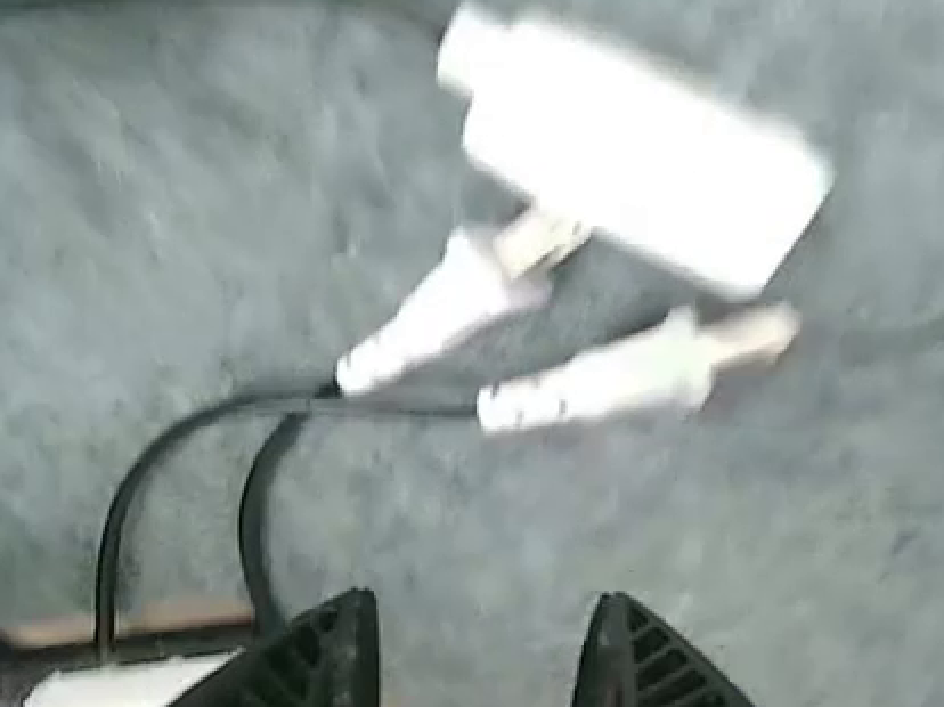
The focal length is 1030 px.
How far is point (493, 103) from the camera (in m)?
0.142
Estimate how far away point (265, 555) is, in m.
0.213
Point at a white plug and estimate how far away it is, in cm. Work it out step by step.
Position in the image: (662, 366)
Edges: (511, 430), (794, 315)
Apparent size = sqrt((794 - 511)^2 + (430 - 315)^2) = 305 px
Actual size ≈ 5.4 cm
Depth = focal length * actual size / apparent size = 1030 * 5.4 / 305 = 18.2 cm
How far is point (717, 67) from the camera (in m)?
0.159
